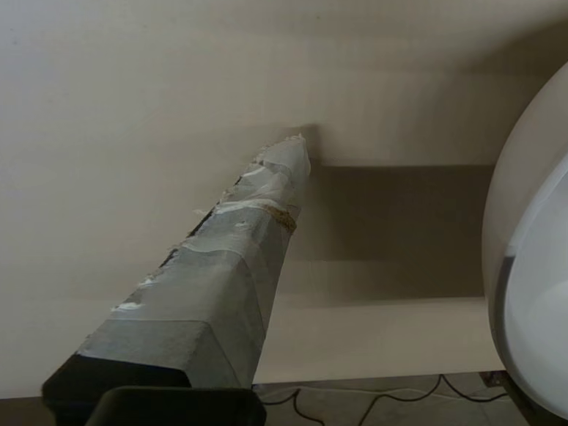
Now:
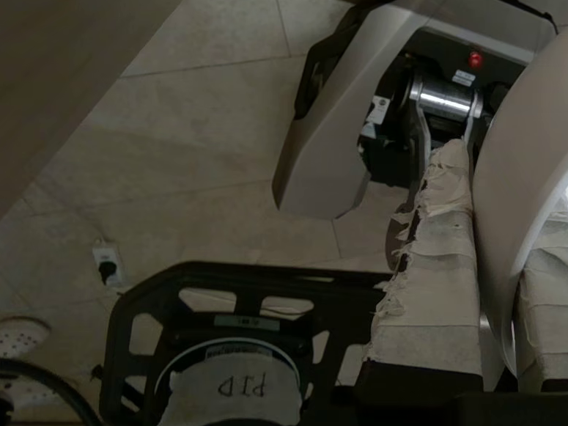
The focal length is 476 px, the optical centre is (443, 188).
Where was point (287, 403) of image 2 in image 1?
out of view
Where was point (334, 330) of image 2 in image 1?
out of view
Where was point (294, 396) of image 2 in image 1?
out of view
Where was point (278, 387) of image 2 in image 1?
out of view
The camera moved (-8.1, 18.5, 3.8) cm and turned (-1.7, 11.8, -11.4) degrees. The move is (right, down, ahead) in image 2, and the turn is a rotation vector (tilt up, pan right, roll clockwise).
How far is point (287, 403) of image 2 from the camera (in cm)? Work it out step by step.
Same point in image 1: out of view, so can't triangulate
Depth ≈ 27.8 cm
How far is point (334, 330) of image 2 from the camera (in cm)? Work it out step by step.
Same point in image 1: out of view, so can't triangulate
Depth ≈ 33.3 cm
